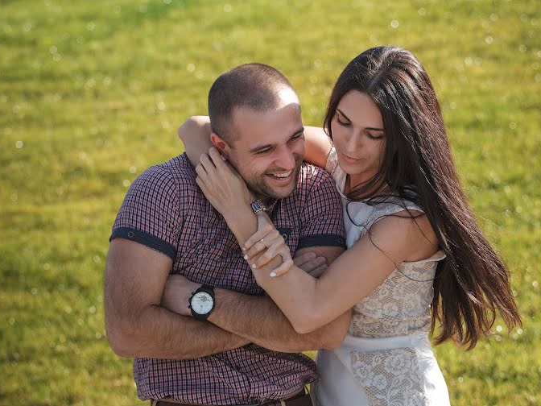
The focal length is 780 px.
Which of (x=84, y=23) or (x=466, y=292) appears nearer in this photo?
(x=466, y=292)

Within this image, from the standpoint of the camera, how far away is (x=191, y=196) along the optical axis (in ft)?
12.7

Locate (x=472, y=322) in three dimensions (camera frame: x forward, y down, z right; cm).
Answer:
(415, 63, 107)

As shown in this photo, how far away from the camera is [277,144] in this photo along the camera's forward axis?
3.85 metres

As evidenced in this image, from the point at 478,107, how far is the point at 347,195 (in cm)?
644

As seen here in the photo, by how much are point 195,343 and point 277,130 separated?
1100mm

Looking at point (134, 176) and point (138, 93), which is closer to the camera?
point (134, 176)

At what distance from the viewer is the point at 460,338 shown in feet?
14.2

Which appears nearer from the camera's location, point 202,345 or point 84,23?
point 202,345

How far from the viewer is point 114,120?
11410 millimetres

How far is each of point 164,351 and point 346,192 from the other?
1295 millimetres

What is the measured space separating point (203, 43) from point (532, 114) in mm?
5699

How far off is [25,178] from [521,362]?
22.3 ft

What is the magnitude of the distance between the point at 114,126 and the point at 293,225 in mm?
7707

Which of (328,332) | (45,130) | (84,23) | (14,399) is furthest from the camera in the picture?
(84,23)

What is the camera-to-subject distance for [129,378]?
256 inches

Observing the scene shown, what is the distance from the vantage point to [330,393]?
161 inches

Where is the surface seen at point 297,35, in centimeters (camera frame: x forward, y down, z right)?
(1277, -273, 44)

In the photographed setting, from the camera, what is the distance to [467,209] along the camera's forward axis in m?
3.95

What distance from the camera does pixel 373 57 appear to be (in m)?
3.91

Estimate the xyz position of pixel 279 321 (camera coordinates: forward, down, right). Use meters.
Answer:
(3.67, 0.55, 0.04)

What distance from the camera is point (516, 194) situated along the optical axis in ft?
27.4

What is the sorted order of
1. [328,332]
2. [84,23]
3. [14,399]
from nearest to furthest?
[328,332] → [14,399] → [84,23]
